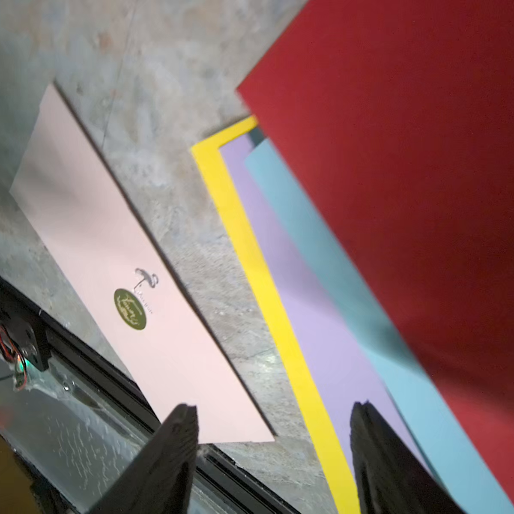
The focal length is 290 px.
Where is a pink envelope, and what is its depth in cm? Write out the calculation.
Location: (65, 189)
Endpoints: (30, 136), (226, 442)
Size in the image = sqrt((226 - 30)^2 + (442 - 136)^2) = 363 px
True size ≈ 21.8 cm
Distance = focal length * true size / size in the image = 290 * 21.8 / 363 = 17.4 cm
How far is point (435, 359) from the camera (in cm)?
11.0
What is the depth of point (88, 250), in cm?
18.4
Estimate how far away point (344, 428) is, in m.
0.15
